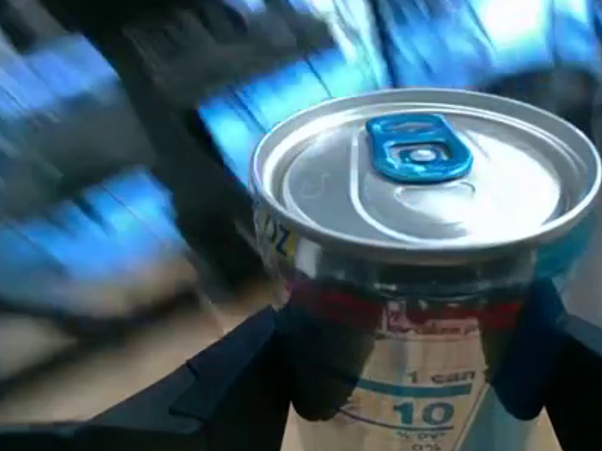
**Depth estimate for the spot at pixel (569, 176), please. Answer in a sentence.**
Its depth is about 7.4 centimeters.

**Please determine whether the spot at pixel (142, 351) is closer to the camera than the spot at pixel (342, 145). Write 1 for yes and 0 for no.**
0

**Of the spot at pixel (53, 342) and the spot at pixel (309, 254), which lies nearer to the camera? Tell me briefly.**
Closer: the spot at pixel (309, 254)

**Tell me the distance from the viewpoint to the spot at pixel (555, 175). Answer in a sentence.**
I'd say 7.6 centimeters.

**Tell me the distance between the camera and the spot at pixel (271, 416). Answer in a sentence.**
It's 8.4 centimeters away.

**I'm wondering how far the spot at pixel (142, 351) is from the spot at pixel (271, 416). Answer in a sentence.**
That's roughly 57.0 centimeters.

